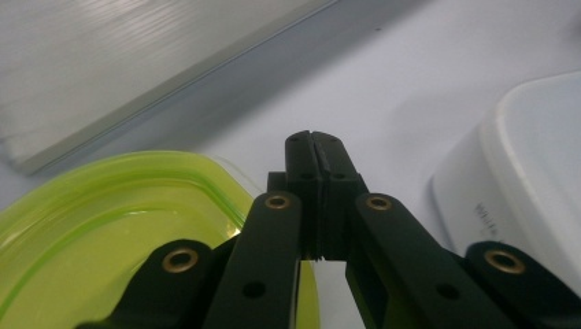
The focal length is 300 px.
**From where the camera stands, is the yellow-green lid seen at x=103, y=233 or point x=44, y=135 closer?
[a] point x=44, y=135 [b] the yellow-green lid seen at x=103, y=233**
[b]

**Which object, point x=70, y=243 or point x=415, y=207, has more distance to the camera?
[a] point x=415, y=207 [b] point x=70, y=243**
[a]

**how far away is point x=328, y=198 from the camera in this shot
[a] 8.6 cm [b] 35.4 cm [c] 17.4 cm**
[a]

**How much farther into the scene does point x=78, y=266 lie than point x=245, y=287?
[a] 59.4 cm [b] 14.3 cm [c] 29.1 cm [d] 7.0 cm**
[d]

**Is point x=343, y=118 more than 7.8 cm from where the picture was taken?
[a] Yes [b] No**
[a]

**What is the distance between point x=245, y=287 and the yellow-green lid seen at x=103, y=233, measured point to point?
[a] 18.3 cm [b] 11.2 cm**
[b]

